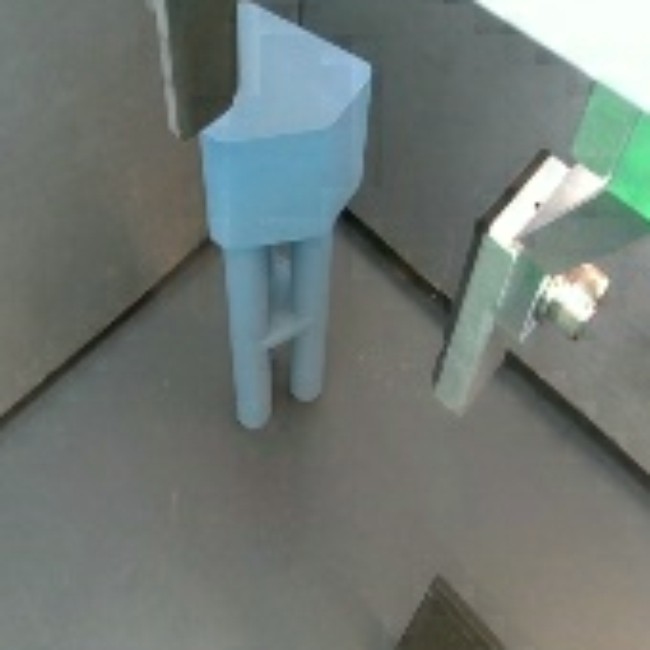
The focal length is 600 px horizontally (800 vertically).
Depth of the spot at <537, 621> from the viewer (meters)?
0.282 meters.

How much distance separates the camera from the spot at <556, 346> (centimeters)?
33.0 centimeters, roughly.

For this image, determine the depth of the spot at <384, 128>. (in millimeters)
Around 379 millimeters.

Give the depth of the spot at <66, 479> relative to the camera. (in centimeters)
That's 29.9 centimeters.

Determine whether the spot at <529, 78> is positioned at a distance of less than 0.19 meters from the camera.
nope

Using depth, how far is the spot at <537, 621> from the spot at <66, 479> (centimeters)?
About 23.7 centimeters, straight-line.

